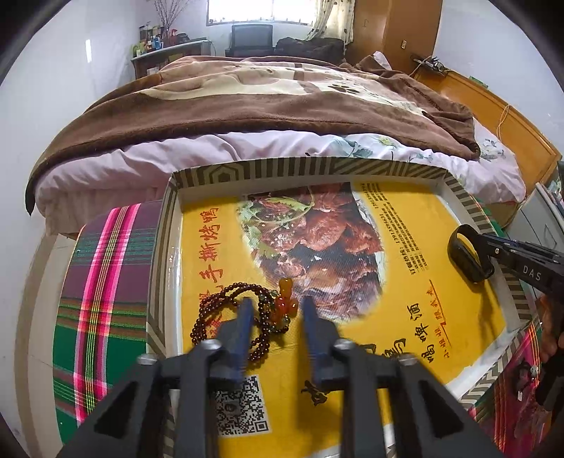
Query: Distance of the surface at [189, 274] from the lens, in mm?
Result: 147 mm
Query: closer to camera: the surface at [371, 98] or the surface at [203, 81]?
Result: the surface at [203, 81]
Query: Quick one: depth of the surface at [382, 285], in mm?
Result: 149 mm
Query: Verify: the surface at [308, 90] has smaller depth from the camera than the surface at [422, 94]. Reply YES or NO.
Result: YES
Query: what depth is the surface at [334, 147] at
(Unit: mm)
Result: 367 mm
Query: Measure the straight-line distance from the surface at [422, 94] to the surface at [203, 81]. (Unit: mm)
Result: 1244 mm
